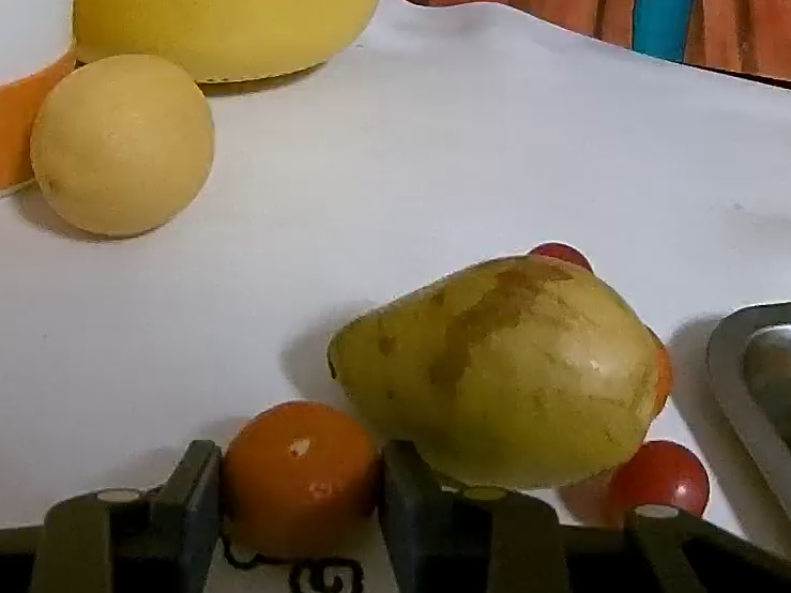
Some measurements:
> If y coordinates were measured upward from the bottom edge of the photo, which of the pear or the small orange at (301, 472) would have the larger y?
the pear
> Should the camera swing right or left to carry the pear away from the centre of the view?
left
> In which direction, leftward or rightward from the camera, would a sideways sweep of the pear bring it into contact with the pale yellow fruit at (122, 139)?
leftward
> Which would a tape measure from the camera show a bigger reading for, the pale yellow fruit at (122, 139) or the pear?
the pale yellow fruit
> Would the pale yellow fruit at (122, 139) need a longer hook than the pear to pull it in to the camera?
yes
> A robot computes the horizontal offset from the pale yellow fruit at (122, 139) to the small orange at (301, 472) in image pixels, with x increasing rightward. Is that offset positive or negative?
positive
